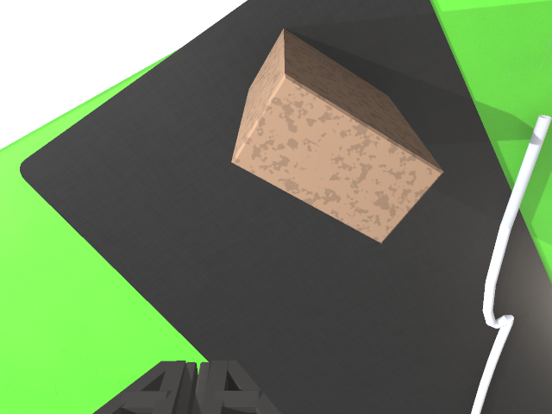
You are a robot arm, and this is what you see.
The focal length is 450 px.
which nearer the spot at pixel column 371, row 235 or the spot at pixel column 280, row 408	the spot at pixel column 371, row 235
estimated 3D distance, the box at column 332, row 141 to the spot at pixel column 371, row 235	1.5 in
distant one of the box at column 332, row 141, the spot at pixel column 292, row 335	the spot at pixel column 292, row 335
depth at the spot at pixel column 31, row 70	43.1 in
